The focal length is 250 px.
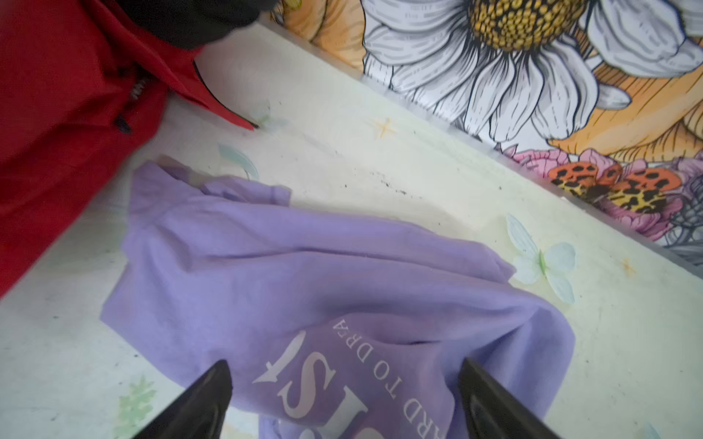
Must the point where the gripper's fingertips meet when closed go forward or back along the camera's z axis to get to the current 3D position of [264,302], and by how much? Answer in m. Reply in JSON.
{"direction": "forward", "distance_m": 0.089}

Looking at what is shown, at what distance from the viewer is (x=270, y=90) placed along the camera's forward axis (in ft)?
0.983

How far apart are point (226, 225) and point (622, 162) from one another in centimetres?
49.0

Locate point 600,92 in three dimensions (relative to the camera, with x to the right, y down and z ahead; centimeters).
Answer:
(29.3, -15.1, 28.2)

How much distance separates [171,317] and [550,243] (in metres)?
0.419

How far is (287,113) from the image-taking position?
0.962 feet

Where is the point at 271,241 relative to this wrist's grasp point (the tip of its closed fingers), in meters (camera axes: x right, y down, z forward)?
(-0.060, -0.043, 0.113)

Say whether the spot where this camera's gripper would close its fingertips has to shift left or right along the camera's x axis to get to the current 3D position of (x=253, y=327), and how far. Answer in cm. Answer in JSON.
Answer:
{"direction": "left", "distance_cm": 6.6}

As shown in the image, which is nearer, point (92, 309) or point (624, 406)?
point (92, 309)

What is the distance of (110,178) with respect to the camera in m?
0.200

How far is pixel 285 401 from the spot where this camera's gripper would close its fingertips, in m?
0.073

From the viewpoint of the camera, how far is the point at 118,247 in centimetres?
20.4

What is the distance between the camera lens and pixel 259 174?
0.257m

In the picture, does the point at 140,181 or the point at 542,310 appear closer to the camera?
the point at 542,310

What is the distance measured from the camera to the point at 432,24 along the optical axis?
0.975ft

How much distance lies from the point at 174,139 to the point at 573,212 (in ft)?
1.677

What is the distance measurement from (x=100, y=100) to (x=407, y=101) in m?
0.348

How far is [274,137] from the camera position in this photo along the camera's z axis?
0.277 metres

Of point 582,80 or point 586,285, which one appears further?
point 586,285

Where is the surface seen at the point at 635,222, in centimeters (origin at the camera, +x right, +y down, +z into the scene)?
(45.8, -1.6, 38.7)

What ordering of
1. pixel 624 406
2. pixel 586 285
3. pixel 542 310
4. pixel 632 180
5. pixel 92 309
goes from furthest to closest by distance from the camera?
pixel 632 180 → pixel 586 285 → pixel 624 406 → pixel 92 309 → pixel 542 310

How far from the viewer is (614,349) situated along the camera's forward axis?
0.285m

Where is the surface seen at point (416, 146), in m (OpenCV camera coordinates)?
(0.095, -0.106, 0.325)

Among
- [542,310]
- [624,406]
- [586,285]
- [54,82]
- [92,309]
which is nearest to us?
[54,82]

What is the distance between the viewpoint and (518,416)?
0.209 ft

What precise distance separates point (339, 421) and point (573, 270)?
35.0 cm

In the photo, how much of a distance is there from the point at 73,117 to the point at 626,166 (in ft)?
1.872
